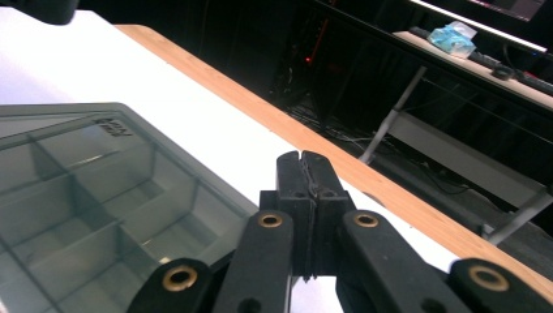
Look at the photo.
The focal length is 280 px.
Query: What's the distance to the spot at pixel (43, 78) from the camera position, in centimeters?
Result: 30.7 cm
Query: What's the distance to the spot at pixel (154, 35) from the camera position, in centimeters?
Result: 53.9 cm
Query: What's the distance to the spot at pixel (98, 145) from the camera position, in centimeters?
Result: 20.6 cm
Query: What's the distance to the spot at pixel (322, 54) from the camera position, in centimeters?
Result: 183.4 cm
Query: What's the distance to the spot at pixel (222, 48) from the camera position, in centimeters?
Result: 145.0 cm
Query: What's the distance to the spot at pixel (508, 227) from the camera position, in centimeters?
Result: 132.5 cm
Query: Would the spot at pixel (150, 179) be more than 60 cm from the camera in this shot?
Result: nope
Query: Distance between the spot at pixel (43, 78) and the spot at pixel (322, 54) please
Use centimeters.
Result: 172.5 cm
